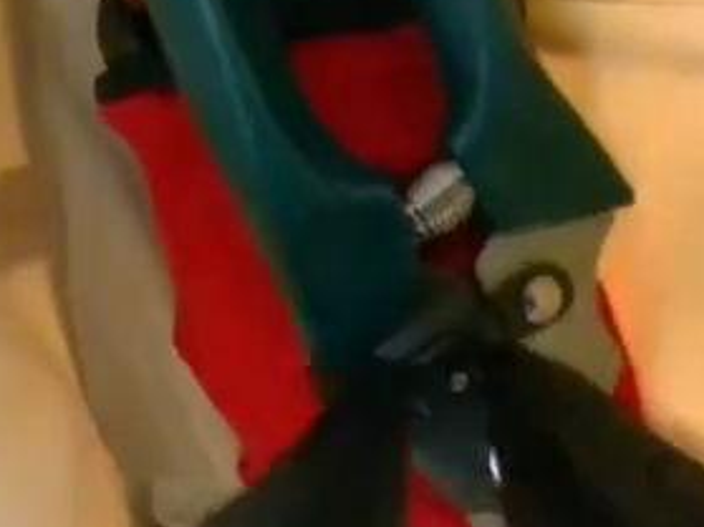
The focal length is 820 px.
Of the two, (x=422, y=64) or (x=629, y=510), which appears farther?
(x=422, y=64)

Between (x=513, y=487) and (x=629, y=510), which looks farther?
(x=513, y=487)

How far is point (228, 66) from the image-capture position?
0.315 ft

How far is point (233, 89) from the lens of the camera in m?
0.097

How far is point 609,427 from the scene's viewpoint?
79 mm

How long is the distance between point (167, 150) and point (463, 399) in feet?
0.184

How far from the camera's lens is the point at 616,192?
109 mm

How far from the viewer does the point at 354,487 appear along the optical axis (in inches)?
2.69

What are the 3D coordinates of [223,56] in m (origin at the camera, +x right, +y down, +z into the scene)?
(-0.015, -0.024, 0.096)

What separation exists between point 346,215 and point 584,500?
4.5 centimetres

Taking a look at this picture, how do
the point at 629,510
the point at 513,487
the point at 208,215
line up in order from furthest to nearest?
the point at 208,215
the point at 513,487
the point at 629,510

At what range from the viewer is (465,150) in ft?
0.330

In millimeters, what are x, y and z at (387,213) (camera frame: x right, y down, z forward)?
(4, -6, 100)

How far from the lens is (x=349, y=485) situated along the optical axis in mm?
69

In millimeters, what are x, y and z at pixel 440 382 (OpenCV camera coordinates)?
(11, 15, 105)

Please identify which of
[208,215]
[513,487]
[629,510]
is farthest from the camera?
[208,215]

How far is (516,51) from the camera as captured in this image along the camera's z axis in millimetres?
100

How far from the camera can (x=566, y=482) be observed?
73 mm

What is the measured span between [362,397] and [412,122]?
0.039 meters

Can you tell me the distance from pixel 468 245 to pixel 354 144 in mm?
20

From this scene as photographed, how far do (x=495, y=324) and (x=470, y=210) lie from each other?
1.5 cm

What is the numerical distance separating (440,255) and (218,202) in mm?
36

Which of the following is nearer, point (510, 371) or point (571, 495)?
point (571, 495)
